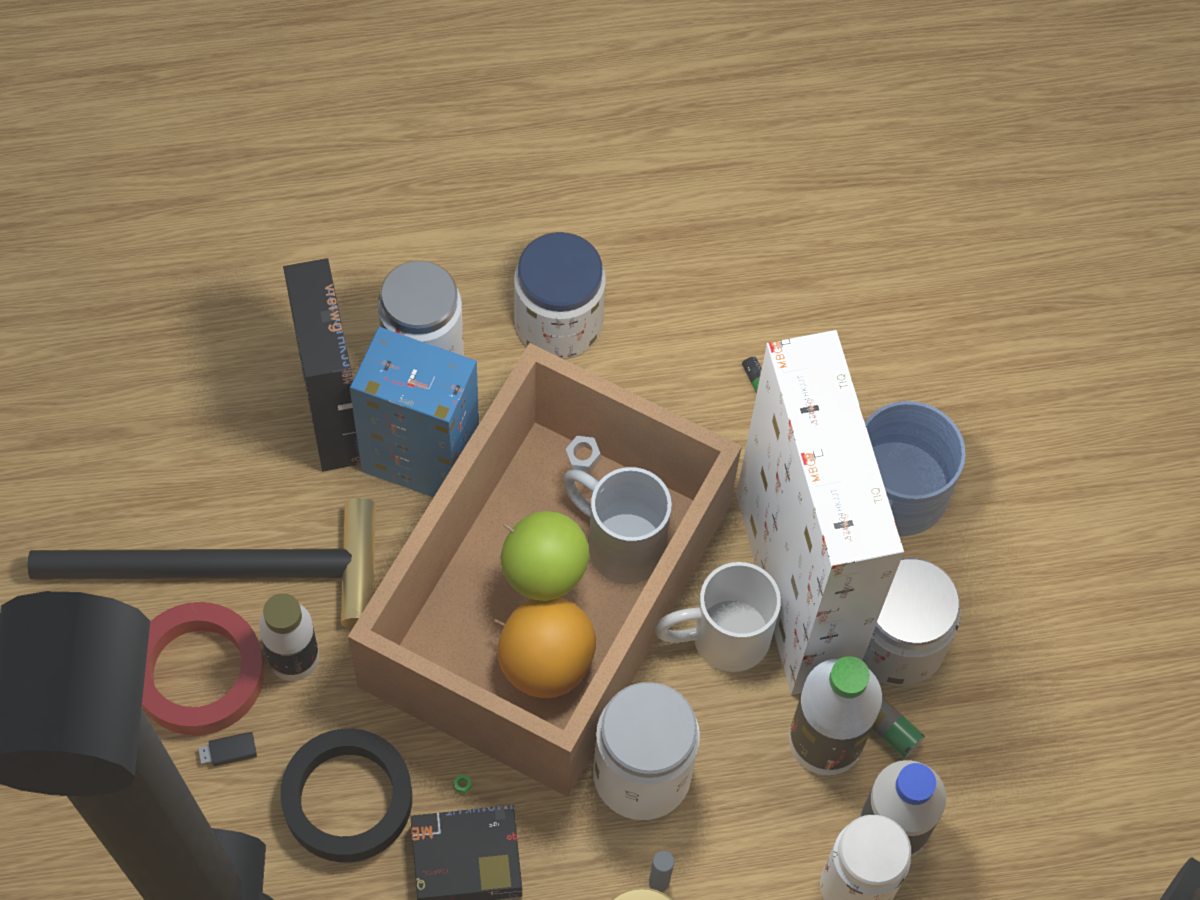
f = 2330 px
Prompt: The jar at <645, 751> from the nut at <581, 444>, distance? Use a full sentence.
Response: As the crow flies, the jar at <645, 751> to the nut at <581, 444> is 0.9 ft.

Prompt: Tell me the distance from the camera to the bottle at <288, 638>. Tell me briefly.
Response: The bottle at <288, 638> sits 6.1 ft from the camera.

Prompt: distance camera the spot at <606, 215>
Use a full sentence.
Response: Relative to the camera, the spot at <606, 215> sits at a depth of 7.1 ft.

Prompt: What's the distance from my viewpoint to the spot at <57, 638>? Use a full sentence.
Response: The distance from the camera to the spot at <57, 638> is 4.1 ft.

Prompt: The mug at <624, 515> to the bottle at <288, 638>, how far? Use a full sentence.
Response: The mug at <624, 515> and the bottle at <288, 638> are 1.1 ft apart.

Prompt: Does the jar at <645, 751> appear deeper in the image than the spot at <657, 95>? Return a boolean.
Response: false

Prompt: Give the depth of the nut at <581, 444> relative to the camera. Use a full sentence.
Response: The estimated depth of the nut at <581, 444> from the camera is 6.4 ft.

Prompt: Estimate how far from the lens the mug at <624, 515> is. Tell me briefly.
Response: The depth of the mug at <624, 515> is 6.6 ft.

